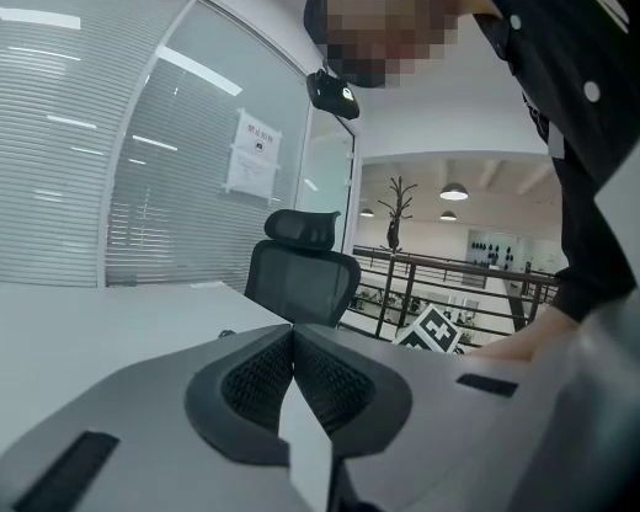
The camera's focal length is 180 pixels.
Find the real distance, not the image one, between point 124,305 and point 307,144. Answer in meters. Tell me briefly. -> It's about 1.40 meters.
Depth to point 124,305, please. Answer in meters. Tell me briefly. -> Roughly 0.41 meters.
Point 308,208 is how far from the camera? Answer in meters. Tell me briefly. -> Somewhere near 1.45 meters.
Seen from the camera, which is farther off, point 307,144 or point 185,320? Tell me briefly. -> Point 307,144, I'd say.
